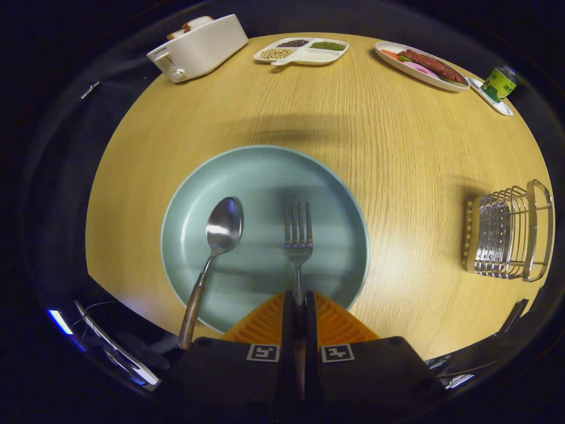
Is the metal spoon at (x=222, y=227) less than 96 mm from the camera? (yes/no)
No.
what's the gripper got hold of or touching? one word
Fork
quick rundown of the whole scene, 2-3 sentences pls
A table is set with a large blue-green plate in the middle, with a spoon and a fork over it. Along the far side there's a white toaster-like box, a divided dish of small food pieces, an oval plate of food and a green container on a small tray. A metal wire rack sits on the right.
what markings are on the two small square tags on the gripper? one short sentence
They have black-and-white blocky marker patterns.
